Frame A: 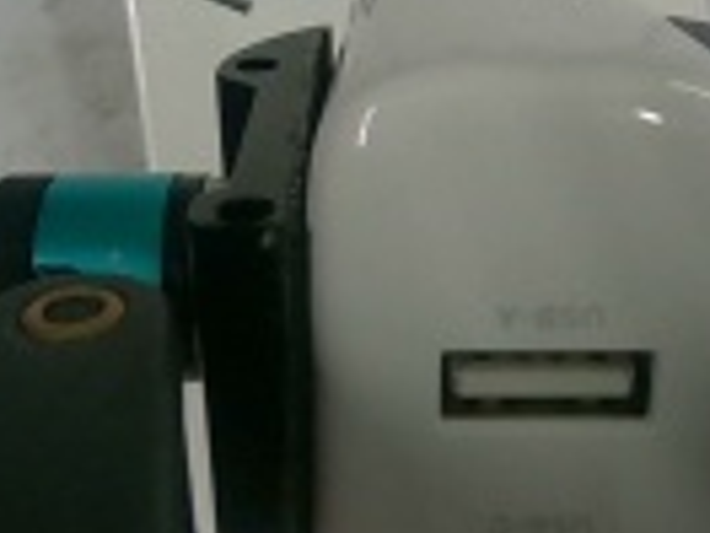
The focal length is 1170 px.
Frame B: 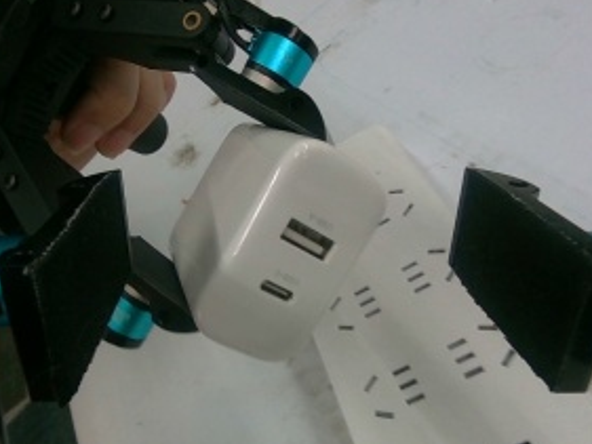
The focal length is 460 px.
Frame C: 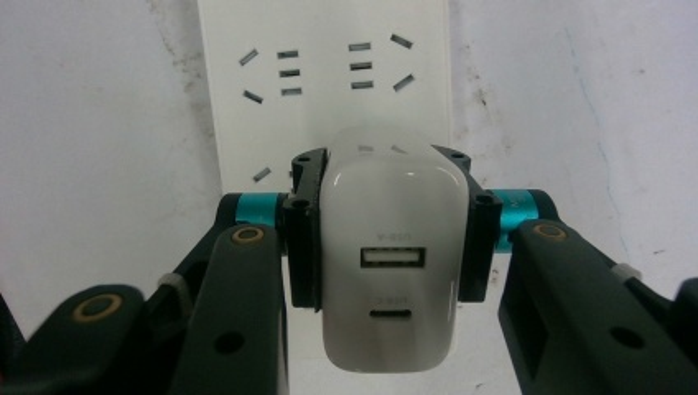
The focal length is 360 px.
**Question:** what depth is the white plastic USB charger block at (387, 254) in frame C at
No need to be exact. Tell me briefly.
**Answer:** Estimated at 84 mm.

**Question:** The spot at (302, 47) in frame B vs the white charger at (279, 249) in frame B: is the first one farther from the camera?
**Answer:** yes

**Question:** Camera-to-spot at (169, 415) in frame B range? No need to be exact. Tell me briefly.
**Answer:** Maybe 263 mm.

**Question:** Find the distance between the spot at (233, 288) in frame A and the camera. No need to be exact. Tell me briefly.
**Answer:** Close to 84 mm.

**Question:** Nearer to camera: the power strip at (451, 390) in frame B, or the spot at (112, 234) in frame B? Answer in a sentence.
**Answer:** The spot at (112, 234) in frame B is the nearer one.

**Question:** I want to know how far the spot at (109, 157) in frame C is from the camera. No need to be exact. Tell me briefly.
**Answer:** Somewhere near 170 mm.

